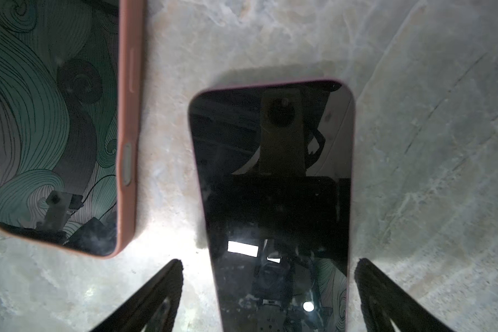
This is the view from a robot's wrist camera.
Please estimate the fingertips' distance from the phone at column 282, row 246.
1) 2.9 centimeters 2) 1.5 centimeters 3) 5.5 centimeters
2) 1.5 centimeters
